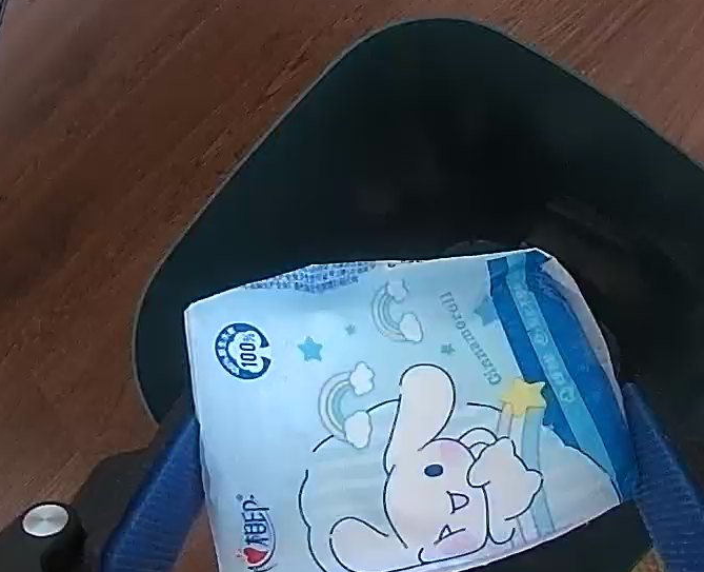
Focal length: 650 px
Query: Depth ordering question: pixel (314,93) in front of pixel (28,413) relative to the camera?
Result: Yes
Query: Depth ordering question: pixel (109,6) in front of pixel (228,433) relative to the camera?
Result: No
Query: Depth ordering question: pixel (358,274) in front of pixel (189,123) relative to the camera?
Result: Yes
Query: depth of pixel (652,504)
I need it in centimeters.
Result: 9.3 cm
Query: distance pixel (228,433) and pixel (652,504)
I need it in centimeters.
Result: 7.2 cm
Query: Estimate the true distance between pixel (358,274) and pixel (28,413). I need it in centimeters.
Result: 60.6 cm
